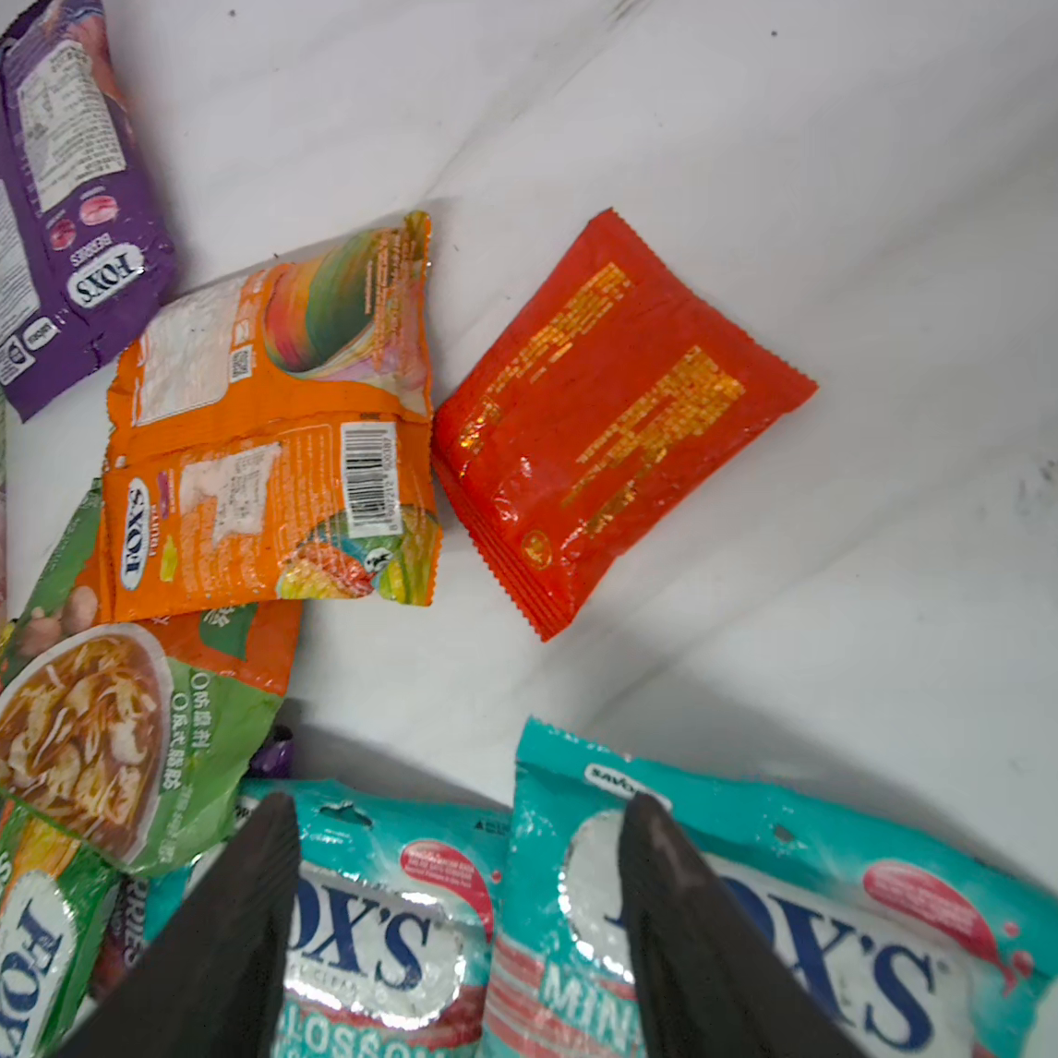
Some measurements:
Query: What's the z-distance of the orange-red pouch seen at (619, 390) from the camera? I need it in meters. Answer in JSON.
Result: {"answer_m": 0.188}
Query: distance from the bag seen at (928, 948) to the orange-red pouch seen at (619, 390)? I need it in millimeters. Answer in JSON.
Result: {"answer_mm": 151}
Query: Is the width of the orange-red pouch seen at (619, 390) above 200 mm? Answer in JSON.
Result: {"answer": false}
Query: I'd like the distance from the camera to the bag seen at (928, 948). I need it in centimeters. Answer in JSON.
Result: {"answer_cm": 14.9}
